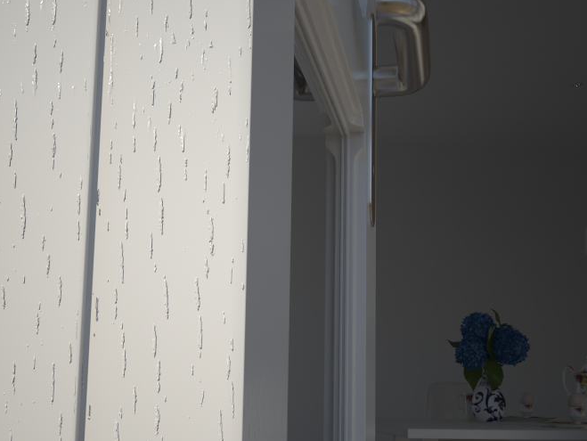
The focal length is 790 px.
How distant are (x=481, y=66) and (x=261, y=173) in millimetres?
4414

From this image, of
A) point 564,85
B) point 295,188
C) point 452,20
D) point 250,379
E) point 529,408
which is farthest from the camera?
point 295,188

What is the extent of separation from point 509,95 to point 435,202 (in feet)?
3.61

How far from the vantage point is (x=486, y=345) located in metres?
2.47

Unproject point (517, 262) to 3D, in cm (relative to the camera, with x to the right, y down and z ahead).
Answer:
(164, 31, 580)

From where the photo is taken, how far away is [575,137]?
570cm

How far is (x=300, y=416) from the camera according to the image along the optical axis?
17.4 ft

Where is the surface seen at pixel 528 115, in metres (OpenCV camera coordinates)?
(1.54, -0.68, 5.28)

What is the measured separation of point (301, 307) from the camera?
548 cm

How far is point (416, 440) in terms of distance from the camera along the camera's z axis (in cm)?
541

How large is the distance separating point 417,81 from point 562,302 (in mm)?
5401

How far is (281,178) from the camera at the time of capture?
1.18ft

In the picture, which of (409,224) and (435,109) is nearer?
(435,109)

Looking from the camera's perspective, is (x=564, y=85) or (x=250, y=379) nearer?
(x=250, y=379)

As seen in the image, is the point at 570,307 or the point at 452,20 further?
the point at 570,307

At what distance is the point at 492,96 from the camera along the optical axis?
4963mm

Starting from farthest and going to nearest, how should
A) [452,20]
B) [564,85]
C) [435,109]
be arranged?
[435,109]
[564,85]
[452,20]

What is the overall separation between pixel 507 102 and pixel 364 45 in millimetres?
4523

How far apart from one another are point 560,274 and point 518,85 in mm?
1719

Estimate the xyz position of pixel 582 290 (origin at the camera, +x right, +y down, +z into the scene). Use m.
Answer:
(2.13, 0.52, 5.83)

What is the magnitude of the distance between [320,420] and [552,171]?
255 centimetres

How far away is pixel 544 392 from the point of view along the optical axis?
563cm

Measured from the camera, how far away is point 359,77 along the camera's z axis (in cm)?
69
